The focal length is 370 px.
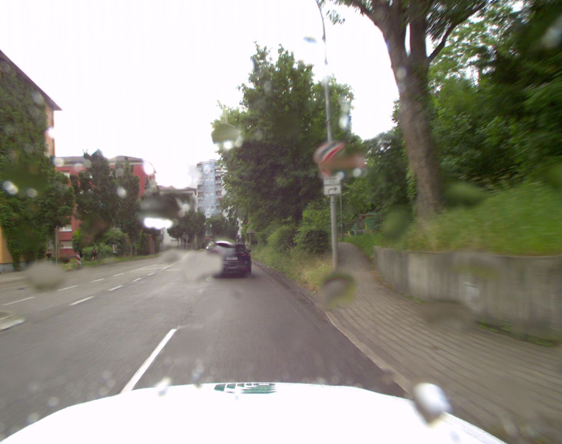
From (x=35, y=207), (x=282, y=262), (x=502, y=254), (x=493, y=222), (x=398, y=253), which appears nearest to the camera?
(x=502, y=254)

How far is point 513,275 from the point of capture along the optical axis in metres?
5.62

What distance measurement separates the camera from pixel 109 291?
11.4 metres

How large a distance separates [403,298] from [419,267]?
29.9 inches

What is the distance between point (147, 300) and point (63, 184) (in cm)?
2116

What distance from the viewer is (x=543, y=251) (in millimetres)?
5195

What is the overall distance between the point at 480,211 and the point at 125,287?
10.9m

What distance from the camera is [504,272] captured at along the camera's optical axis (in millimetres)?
5770

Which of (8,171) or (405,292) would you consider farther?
(8,171)

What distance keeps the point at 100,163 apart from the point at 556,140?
3438 cm

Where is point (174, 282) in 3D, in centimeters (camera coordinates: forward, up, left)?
(1446, -240, 434)

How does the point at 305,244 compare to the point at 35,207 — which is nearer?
the point at 305,244

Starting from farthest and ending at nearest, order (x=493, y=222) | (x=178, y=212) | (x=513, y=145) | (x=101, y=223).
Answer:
(x=178, y=212) → (x=101, y=223) → (x=513, y=145) → (x=493, y=222)

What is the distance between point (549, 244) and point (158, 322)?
6281 millimetres

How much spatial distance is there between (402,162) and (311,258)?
551 centimetres

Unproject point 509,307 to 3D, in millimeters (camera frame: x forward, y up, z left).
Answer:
(5680, -1216, -3212)

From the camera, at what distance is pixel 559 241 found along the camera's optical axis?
517 centimetres

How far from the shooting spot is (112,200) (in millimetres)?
34481

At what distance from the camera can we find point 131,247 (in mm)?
54850

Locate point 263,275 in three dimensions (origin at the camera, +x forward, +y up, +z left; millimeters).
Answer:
(15991, -2320, 850)

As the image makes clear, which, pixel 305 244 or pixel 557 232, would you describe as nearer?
pixel 557 232

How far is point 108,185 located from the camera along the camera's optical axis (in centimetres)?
3483

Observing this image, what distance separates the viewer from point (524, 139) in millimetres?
10067
